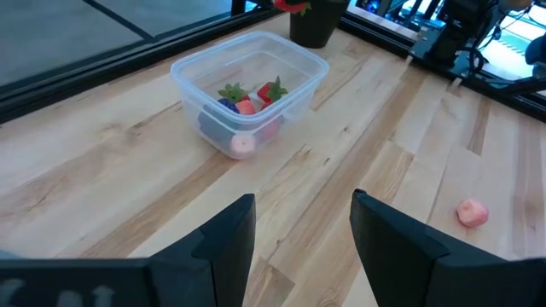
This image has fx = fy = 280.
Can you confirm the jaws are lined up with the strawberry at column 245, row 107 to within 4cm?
Nope

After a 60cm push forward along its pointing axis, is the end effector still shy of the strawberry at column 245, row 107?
Nope

